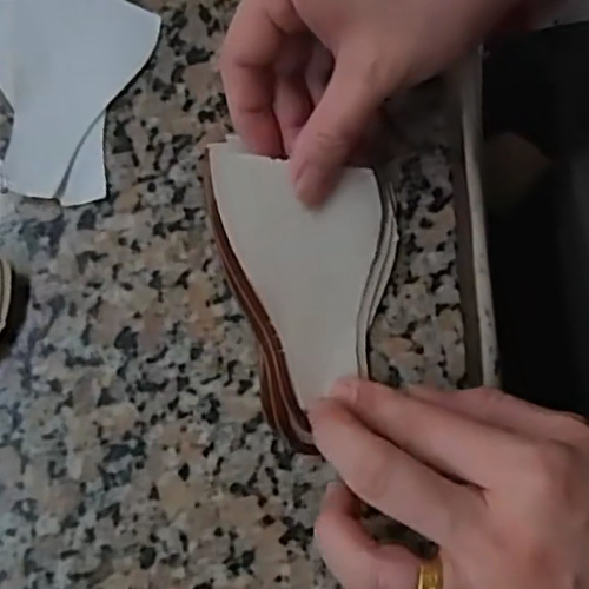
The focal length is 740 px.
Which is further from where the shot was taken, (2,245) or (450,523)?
(2,245)

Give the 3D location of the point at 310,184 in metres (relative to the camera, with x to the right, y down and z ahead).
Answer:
(0.007, -0.044, 0.294)

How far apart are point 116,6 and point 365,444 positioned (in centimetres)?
23.0

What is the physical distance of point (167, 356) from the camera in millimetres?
304

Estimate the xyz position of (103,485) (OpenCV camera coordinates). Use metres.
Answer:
(-0.074, 0.074, 0.293)

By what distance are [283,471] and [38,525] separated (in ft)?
0.315

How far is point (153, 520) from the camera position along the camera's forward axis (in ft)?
0.949

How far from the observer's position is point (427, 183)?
317 millimetres

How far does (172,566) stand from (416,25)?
218 millimetres

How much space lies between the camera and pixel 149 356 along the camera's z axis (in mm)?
304

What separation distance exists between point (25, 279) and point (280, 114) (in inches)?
4.98

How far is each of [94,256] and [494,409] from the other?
173 millimetres

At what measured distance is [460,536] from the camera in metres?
0.230

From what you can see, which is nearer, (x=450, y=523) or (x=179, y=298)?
(x=450, y=523)

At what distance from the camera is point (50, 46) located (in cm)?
33.8

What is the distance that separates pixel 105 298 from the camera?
1.018 feet

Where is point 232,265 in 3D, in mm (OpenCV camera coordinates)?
(-25, -12, 308)

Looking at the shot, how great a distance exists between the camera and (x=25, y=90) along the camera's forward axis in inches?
13.09

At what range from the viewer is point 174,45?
0.336 meters

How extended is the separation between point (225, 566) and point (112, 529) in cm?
4.6
